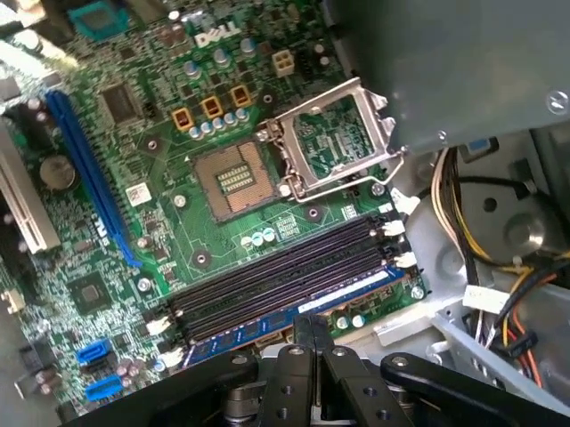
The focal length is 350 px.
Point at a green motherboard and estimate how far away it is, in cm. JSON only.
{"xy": [171, 97], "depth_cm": 21.1}
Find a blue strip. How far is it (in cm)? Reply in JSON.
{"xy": [77, 147], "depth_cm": 20.1}
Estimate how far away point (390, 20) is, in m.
0.157
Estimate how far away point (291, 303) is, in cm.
21.7
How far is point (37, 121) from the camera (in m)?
0.200
